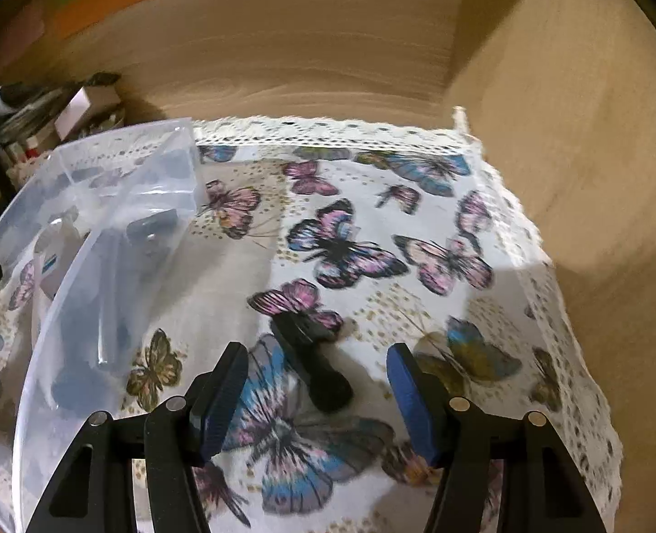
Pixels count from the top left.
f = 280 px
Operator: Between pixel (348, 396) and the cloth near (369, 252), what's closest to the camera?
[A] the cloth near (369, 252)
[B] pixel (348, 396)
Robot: [B] pixel (348, 396)
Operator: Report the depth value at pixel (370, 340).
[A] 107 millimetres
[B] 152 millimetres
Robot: [B] 152 millimetres
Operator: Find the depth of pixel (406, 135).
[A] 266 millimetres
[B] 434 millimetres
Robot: [A] 266 millimetres
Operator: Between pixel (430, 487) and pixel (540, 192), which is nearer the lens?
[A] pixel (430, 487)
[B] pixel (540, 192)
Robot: [A] pixel (430, 487)
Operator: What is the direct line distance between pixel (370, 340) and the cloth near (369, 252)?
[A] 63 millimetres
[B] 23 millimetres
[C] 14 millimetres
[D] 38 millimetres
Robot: [A] 63 millimetres
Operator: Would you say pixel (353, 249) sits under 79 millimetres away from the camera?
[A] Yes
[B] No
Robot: [B] No
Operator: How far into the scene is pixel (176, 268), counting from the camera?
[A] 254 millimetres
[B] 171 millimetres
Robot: [B] 171 millimetres
